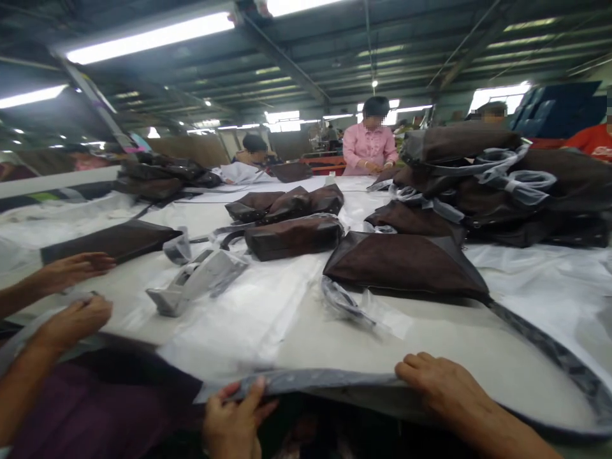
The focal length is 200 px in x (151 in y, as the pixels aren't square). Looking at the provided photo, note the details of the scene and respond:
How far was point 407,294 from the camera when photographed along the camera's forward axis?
43.6 cm

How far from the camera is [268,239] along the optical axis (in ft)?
1.990

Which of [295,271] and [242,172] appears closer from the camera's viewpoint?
[295,271]

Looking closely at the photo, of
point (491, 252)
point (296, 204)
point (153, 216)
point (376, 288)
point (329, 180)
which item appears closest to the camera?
point (376, 288)

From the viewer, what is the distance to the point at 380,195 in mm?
1107

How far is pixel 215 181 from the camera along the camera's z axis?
5.421ft

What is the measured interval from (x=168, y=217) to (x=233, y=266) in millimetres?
752

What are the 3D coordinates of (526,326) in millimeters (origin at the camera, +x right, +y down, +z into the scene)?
(399, 234, 331)

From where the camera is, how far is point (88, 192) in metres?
1.325

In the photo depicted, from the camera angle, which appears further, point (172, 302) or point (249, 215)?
point (249, 215)

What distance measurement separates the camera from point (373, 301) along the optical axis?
0.446 metres

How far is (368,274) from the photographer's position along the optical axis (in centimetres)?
46.2

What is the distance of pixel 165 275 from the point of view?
0.680 m

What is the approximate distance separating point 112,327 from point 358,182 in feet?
4.865

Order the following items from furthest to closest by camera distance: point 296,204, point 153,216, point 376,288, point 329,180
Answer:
1. point 329,180
2. point 153,216
3. point 296,204
4. point 376,288

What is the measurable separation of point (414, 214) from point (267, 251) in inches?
20.53

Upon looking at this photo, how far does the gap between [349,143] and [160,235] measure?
1412mm

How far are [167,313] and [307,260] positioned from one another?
14.79 inches

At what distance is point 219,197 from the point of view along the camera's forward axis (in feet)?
4.665

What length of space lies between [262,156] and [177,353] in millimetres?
1707

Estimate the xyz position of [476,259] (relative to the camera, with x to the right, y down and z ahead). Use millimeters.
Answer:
(477, 112, 521)

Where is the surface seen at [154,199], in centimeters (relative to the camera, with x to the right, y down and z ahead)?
(-94.2, -24.6, 132.2)

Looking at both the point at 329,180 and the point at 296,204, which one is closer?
the point at 296,204
